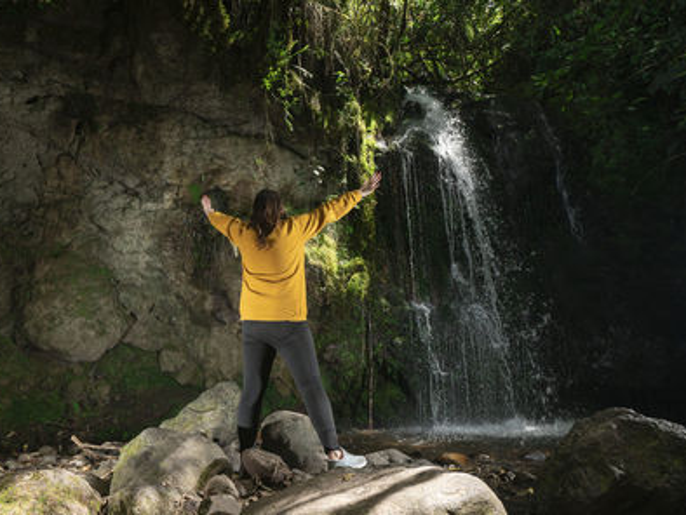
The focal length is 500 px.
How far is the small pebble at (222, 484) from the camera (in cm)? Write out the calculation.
Opposite edges: (203, 490), (239, 491)
Physical span ~ 22.4 cm
Apparent span = sqrt((239 - 203)**2 + (491 - 490)**2) = 36 px
Distance from the camera = focal length * physical span / apparent span = 500 * 22.4 / 36 = 311.1 cm
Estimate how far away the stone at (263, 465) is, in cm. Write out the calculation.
Opposite edges: (240, 457), (291, 476)
Physical span ~ 37.5 cm
Apparent span = sqrt((291 - 240)**2 + (476 - 457)**2) = 54 px
Distance from the camera = focal length * physical span / apparent span = 500 * 37.5 / 54 = 347.2 cm
